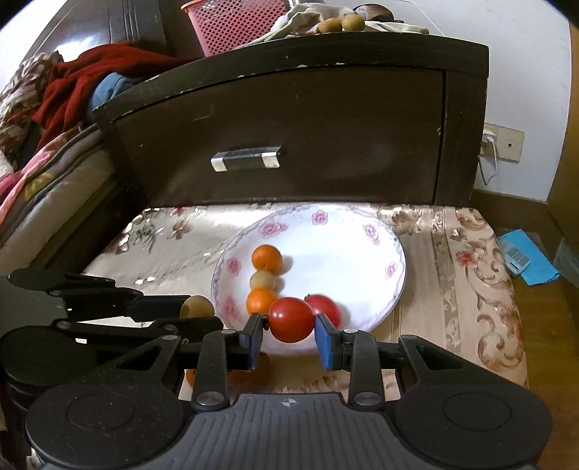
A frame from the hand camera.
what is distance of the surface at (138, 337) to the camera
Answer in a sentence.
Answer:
I'd estimate 11.1 cm.
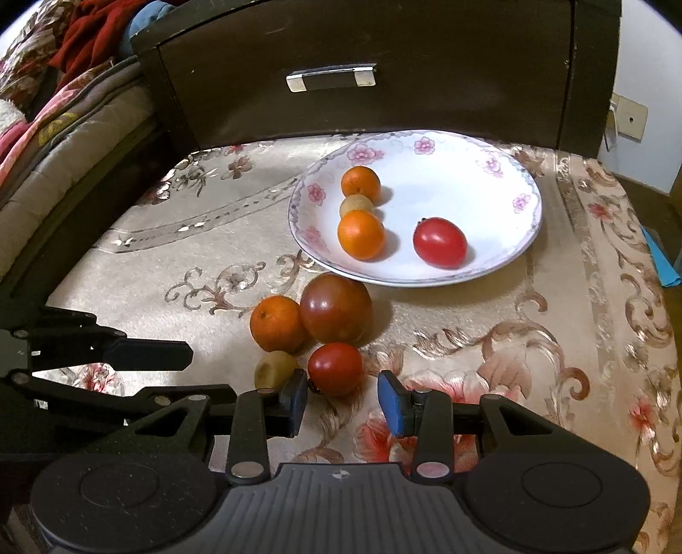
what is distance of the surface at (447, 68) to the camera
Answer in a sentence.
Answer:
I'd estimate 21.9 cm.
